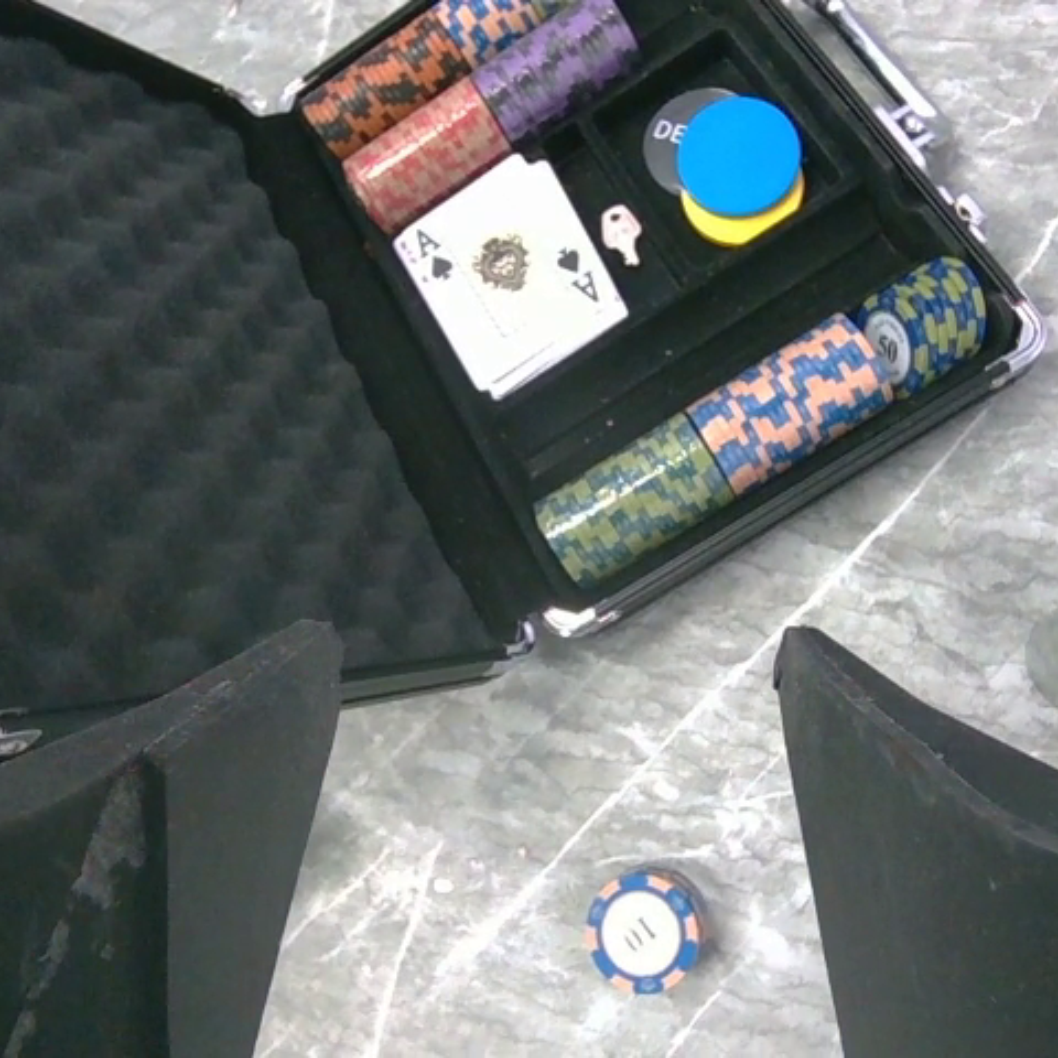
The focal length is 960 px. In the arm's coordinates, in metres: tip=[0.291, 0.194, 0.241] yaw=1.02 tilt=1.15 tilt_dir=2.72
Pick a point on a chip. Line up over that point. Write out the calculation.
Chip: at (646, 909)
Where the gripper would land: (749, 725)
Gap right in the picture ≈ -0.037 m
Gap up in the picture ≈ -0.065 m
Picture right, in the arm's axes = (cos(yaw), sin(yaw)) = (cos(1.02), sin(1.02)) = (0.523, 0.852)
Picture up, in the arm's axes = (-sin(yaw), cos(yaw)) = (-0.852, 0.523)
Move = gap right * picture right + gap up * picture up = -0.037 * (0.523, 0.852) + (-0.065) * (-0.852, 0.523) = (0.036, -0.066) m
Goal = tip + move = (0.291, 0.194) + (0.036, -0.066) = (0.327, 0.128) m
Distance to move = sqrt(0.036^2 + (-0.066)^2) = 0.075 m
Lined up to begin with (within 0.02 m)? 0.075 >= 0.02, so no
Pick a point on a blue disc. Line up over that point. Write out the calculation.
Blue disc: at (739, 153)
Where the gripper would land: (749, 725)
Gap right in the picture ≈ 0.010 m
Gap up in the picture ≈ 0.228 m
Picture right, in the arm's axes = (cos(yaw), sin(yaw)) = (cos(1.02), sin(1.02)) = (0.523, 0.852)
Picture up, in the arm's axes = (-sin(yaw), cos(yaw)) = (-0.852, 0.523)
Move = gap right * picture right + gap up * picture up = 0.010 * (0.523, 0.852) + 0.228 * (-0.852, 0.523) = (-0.189, 0.128) m
Goal = tip + move = (0.291, 0.194) + (-0.189, 0.128) = (0.102, 0.322) m
Distance to move = sqrt((-0.189)^2 + 0.128^2) = 0.228 m
Lined up to begin with (within 0.02 m)? 0.228 >= 0.02, so no
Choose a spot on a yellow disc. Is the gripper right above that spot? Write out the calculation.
Yellow disc: at (732, 232)
Where the gripper would land: (749, 725)
Gap right in the picture ≈ 0.005 m
Gap up in the picture ≈ 0.198 m
Picture right, in the arm's axes = (cos(yaw), sin(yaw)) = (cos(1.02), sin(1.02)) = (0.523, 0.852)
Picture up, in the arm's axes = (-sin(yaw), cos(yaw)) = (-0.852, 0.523)
Move = gap right * picture right + gap up * picture up = 0.005 * (0.523, 0.852) + 0.198 * (-0.852, 0.523) = (-0.166, 0.108) m
Goal = tip + move = (0.291, 0.194) + (-0.166, 0.108) = (0.125, 0.302) m
Distance to move = sqrt((-0.166)^2 + 0.108^2) = 0.198 m
Lined up (within 0.02 m)? 0.198 >= 0.02, so no
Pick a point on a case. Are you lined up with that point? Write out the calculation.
Case: at (148, 439)
Where the gripper would land: (749, 725)
Gap right in the picture ≈ -0.160 m
Gap up in the picture ≈ 0.080 m
Picture right, in the arm's axes = (cos(yaw), sin(yaw)) = (cos(1.02), sin(1.02)) = (0.523, 0.852)
Picture up, in the arm's axes = (-sin(yaw), cos(yaw)) = (-0.852, 0.523)
Move = gap right * picture right + gap up * picture up = -0.160 * (0.523, 0.852) + 0.080 * (-0.852, 0.523) = (-0.152, -0.094) m
Goal = tip + move = (0.291, 0.194) + (-0.152, -0.094) = (0.139, 0.100) m
Distance to move = sqrt((-0.152)^2 + (-0.094)^2) = 0.179 m
Lined up (within 0.02 m)? 0.179 >= 0.02, so no
